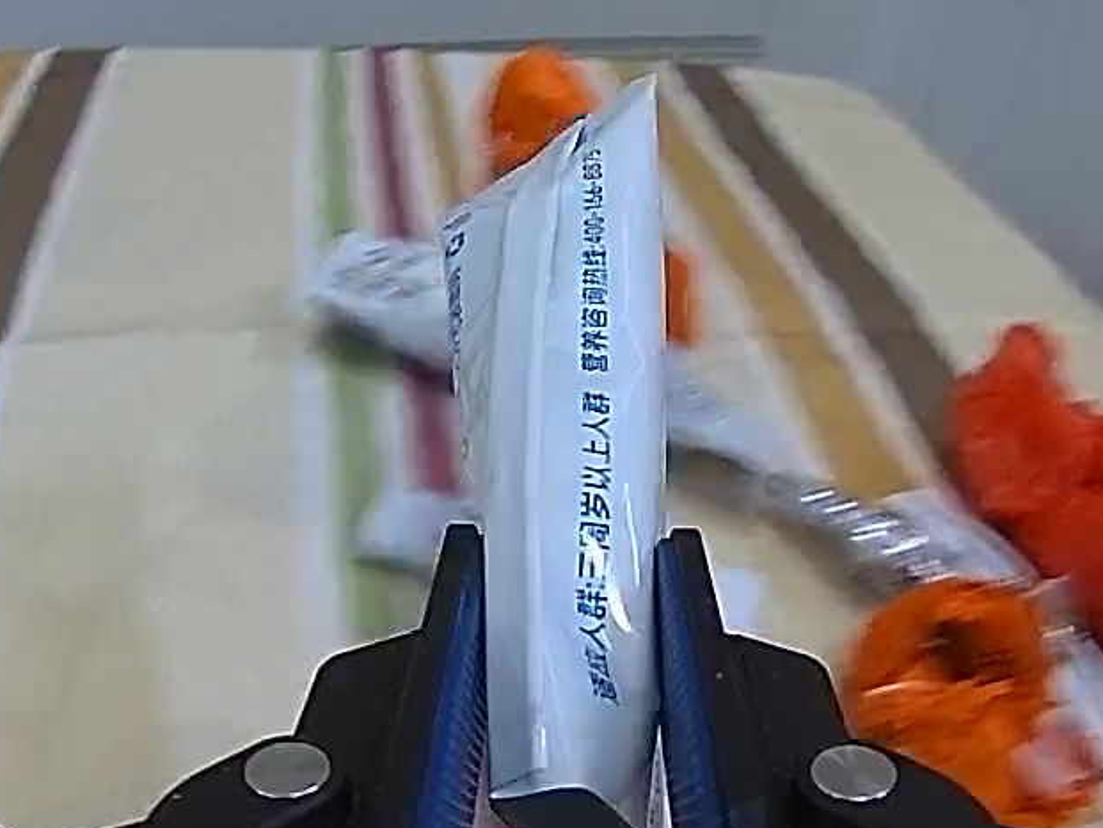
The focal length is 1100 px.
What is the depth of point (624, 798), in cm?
10.1
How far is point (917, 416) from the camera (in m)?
0.312
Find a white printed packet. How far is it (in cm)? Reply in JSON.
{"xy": [558, 249], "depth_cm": 13.8}
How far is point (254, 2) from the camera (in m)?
0.684
